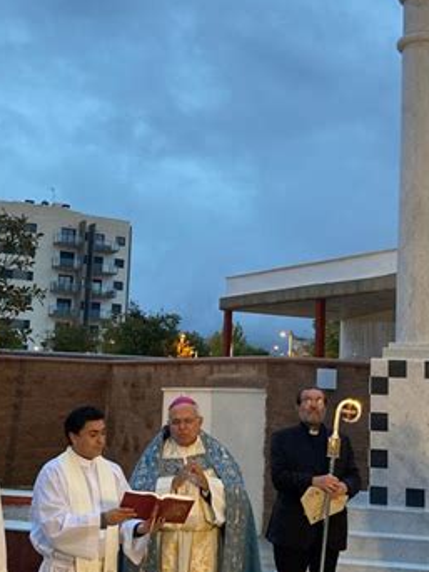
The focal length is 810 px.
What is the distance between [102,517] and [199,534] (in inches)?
28.8

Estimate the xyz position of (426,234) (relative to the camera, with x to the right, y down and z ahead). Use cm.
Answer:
(206, -50, 782)

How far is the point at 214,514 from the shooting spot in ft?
14.3

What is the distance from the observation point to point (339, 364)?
437 inches

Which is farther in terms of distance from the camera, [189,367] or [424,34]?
[189,367]

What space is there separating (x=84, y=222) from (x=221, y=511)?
204 feet

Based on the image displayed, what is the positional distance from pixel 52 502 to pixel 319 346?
1543cm

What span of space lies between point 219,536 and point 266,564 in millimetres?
4630

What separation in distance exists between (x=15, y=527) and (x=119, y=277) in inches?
2470

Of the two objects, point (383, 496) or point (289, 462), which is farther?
point (383, 496)

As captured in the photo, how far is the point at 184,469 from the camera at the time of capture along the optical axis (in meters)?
4.29

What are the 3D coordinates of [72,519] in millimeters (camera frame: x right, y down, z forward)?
(-658, 1087, 3820)

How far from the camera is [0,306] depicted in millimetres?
14450

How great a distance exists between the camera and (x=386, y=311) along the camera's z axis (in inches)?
754

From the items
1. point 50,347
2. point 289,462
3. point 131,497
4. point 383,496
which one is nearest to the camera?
point 131,497

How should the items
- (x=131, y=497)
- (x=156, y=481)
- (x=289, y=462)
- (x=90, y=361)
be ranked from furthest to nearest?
(x=90, y=361)
(x=289, y=462)
(x=156, y=481)
(x=131, y=497)

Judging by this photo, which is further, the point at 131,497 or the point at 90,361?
the point at 90,361

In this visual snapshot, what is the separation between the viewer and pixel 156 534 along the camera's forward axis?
434cm

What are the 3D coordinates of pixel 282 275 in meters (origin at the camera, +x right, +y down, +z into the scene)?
(1.63, -0.24, 19.28)

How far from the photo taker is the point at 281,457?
5.24 metres

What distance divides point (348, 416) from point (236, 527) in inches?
55.5

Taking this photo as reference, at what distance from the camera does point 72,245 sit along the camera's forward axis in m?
64.7

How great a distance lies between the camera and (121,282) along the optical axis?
221ft
